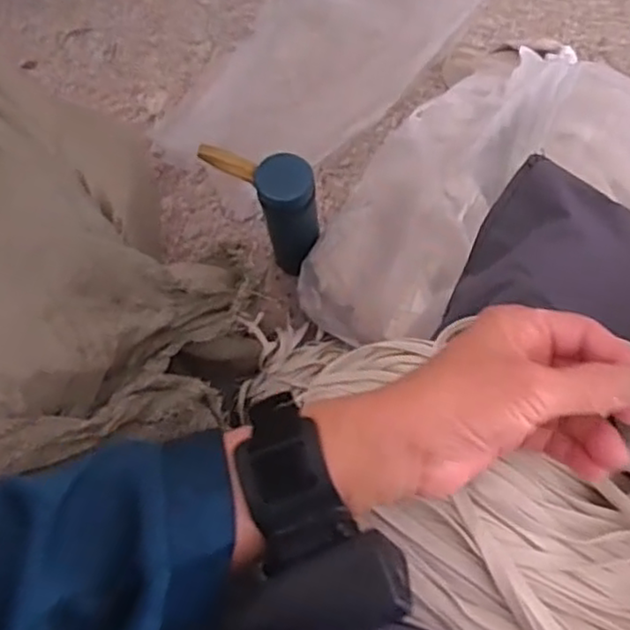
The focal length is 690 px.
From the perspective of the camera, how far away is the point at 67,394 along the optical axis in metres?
0.57

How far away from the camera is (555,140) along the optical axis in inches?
26.41

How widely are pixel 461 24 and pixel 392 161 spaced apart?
386mm

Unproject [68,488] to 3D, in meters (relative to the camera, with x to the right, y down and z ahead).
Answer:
(-0.094, 0.066, 0.292)

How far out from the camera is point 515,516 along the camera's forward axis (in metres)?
0.35

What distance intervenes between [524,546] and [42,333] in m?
0.38

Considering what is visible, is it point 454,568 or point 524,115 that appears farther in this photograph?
point 524,115

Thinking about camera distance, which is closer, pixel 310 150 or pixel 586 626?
pixel 586 626

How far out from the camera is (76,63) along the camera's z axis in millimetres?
1031

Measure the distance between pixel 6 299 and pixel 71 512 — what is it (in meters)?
0.29

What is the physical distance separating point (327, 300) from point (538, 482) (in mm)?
474

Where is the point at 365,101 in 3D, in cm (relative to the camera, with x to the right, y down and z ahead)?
(7.5, -31.4, 98.3)

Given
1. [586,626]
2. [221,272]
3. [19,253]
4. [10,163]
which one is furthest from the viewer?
[221,272]

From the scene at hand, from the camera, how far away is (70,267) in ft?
1.94

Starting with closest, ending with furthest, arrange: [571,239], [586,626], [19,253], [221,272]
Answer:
1. [586,626]
2. [571,239]
3. [19,253]
4. [221,272]

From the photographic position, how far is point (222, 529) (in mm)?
293

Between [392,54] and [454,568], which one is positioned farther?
[392,54]

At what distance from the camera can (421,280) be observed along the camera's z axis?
733 mm

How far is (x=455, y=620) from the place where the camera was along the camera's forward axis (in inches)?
13.79

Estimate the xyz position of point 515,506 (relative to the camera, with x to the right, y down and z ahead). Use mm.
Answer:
(105, 98, 355)

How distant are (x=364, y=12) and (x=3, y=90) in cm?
53.9

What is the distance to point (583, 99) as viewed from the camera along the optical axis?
0.70 m

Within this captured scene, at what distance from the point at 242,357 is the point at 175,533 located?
0.50 m
